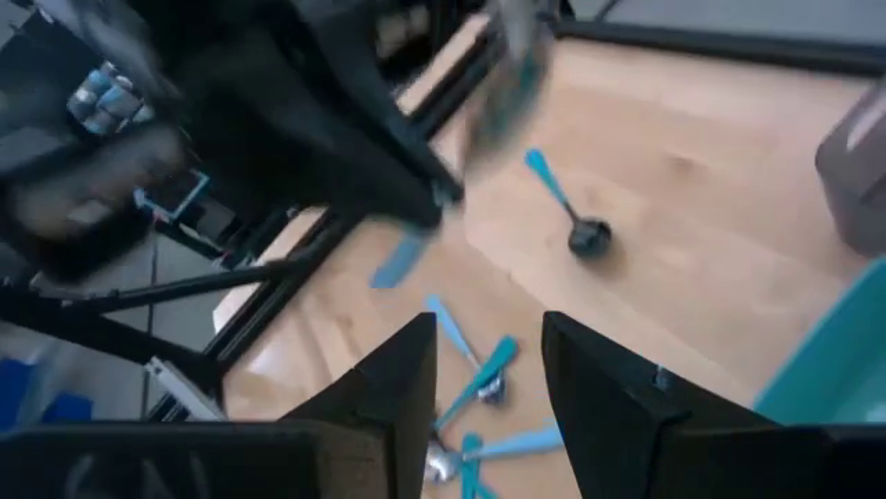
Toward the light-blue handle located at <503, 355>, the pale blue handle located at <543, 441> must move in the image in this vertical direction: up.
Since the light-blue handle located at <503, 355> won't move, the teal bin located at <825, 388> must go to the left in the image to meet it.
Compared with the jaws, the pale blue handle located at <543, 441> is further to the right in the image.
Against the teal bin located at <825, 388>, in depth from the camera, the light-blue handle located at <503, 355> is farther.
